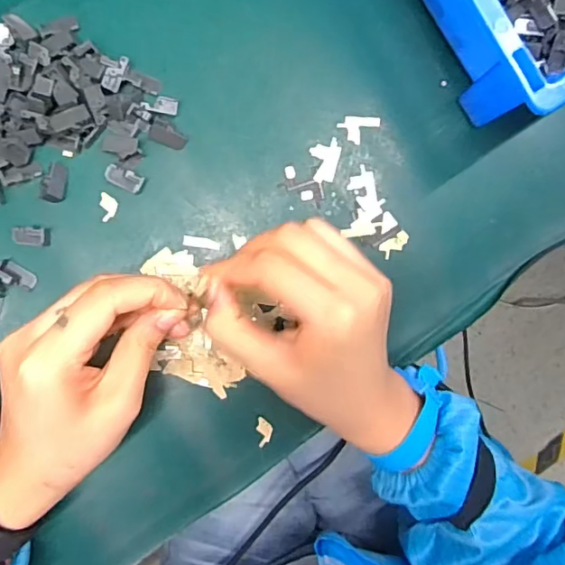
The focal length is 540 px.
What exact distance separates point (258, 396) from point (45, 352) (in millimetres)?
139

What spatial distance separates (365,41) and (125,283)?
21.7 centimetres

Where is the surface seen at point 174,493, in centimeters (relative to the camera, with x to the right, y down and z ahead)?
(-6.7, 13.0, 33.1)

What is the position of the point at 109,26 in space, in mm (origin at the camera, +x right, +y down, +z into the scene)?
(-103, -152, 318)

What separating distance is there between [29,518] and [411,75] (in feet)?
1.105

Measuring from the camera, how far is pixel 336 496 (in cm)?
45.8

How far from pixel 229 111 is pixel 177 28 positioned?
5.8cm

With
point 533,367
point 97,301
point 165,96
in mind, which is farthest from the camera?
point 533,367

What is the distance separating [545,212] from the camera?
0.355 m

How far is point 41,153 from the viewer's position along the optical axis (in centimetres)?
31.4

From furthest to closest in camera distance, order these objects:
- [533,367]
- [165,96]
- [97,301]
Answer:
1. [533,367]
2. [165,96]
3. [97,301]

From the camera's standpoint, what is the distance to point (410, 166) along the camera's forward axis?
1.131 feet

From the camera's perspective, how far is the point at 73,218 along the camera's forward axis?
321 mm

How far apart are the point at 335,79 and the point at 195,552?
0.413 m

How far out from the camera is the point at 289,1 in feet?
1.103

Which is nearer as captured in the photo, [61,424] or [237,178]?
[61,424]

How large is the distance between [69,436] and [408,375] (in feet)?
0.660

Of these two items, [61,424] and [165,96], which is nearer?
[61,424]

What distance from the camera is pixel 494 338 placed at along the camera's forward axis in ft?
3.600

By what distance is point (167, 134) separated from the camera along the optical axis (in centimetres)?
32.1

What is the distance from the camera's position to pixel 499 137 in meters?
0.351

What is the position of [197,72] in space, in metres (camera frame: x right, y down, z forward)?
(-0.052, -0.129, 0.329)

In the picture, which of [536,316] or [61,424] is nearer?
[61,424]
